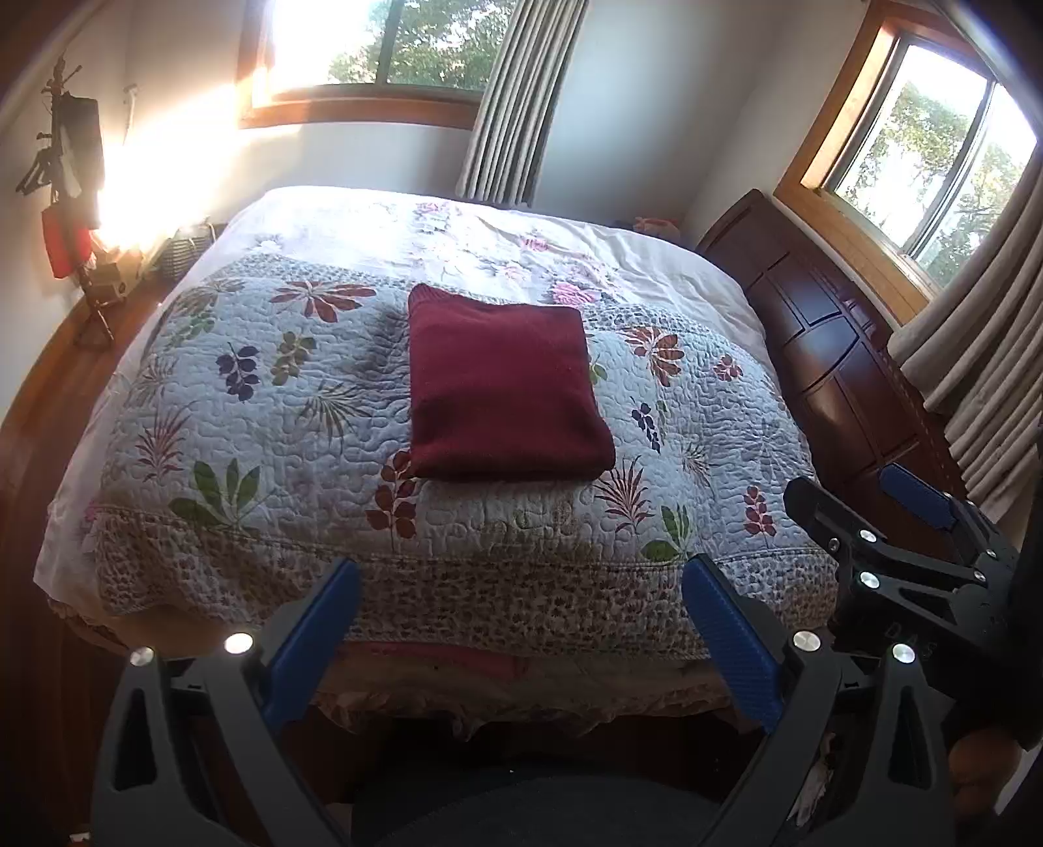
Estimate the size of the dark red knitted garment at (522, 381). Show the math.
Real span: about 21.6 cm
Edges: (411, 383), (589, 381)
Span in the image = sqrt((589 - 411)^2 + (383 - 381)^2) = 178 px
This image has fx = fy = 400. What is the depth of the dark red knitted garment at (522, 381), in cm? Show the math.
Distance = focal length * real span / span in the image = 400 * 21.6 / 178 = 48.5 cm
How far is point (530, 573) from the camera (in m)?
0.467
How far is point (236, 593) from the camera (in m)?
0.389
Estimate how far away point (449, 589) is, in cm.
45.9
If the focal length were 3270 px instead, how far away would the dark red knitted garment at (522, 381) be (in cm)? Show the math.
Distance = focal length * real span / span in the image = 3270 * 21.6 / 178 = 396.8 cm
